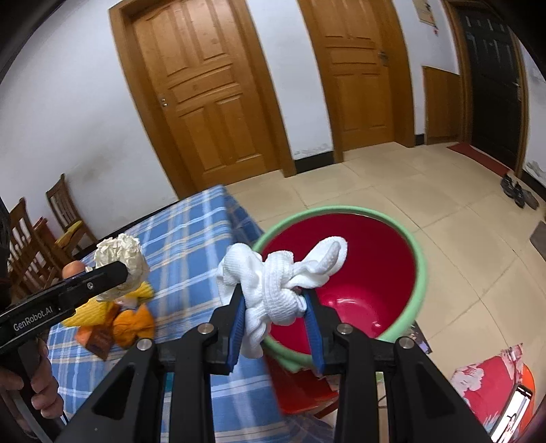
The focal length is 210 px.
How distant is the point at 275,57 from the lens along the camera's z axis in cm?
104.0

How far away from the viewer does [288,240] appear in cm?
34.9

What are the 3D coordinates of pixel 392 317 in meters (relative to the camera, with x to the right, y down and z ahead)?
(0.225, 0.152, 0.328)

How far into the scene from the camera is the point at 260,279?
0.104 meters

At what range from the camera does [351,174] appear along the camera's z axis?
1461 mm

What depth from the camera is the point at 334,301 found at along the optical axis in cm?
45.3

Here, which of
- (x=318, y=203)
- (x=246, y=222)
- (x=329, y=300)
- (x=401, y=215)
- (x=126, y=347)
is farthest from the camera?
(x=318, y=203)

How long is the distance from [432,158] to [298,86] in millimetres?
1339

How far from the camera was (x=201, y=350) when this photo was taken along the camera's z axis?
0.064 metres

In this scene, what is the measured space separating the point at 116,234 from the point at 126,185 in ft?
1.825

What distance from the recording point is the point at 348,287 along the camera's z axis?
1.436 ft

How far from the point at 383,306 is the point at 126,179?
1.829 m

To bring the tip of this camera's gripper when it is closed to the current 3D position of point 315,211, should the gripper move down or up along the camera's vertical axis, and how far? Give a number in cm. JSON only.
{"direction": "up", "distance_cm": 7.8}

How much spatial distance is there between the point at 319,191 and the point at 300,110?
2.075 ft

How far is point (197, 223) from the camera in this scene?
366 mm

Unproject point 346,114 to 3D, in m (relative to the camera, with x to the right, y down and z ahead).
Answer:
(0.664, -1.108, 1.583)

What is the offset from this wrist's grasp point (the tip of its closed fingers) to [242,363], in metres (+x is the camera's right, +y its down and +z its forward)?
(-0.030, 0.081, 0.039)

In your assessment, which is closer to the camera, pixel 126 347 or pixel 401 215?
pixel 126 347

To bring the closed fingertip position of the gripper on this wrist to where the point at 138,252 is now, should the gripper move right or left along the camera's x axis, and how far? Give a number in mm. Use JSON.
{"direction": "left", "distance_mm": 117}

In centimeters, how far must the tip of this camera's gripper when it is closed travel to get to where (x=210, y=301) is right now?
13.3

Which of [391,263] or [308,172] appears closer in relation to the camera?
[391,263]

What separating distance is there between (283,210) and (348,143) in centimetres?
105.8

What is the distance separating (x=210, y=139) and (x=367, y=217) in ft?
5.298

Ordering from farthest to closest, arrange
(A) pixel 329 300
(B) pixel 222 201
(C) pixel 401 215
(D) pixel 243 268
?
(C) pixel 401 215, (A) pixel 329 300, (B) pixel 222 201, (D) pixel 243 268

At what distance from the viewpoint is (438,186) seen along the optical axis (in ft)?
3.669

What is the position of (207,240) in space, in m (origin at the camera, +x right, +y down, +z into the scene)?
(-0.103, 0.006, 0.318)
